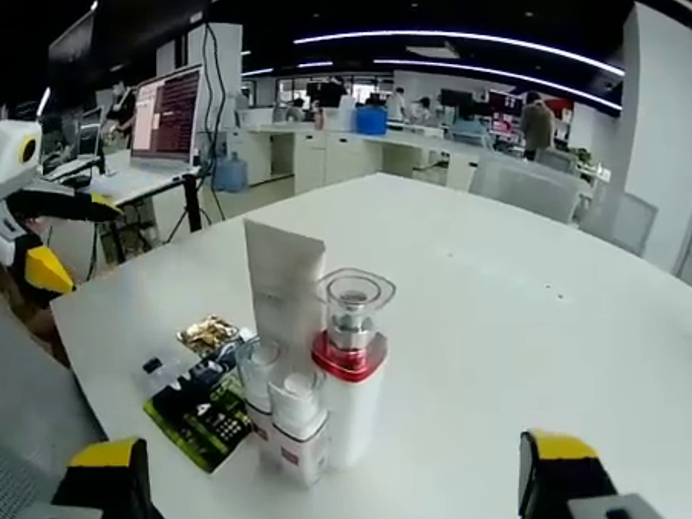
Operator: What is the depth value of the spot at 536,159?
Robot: 294.4 cm, roughly.
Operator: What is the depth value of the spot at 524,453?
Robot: 8.6 cm, roughly.
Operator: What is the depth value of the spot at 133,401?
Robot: 25.5 cm, roughly.
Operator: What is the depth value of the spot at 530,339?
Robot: 38.0 cm, roughly.
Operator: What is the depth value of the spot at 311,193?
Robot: 91.9 cm, roughly.
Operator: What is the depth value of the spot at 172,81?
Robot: 59.0 cm, roughly.
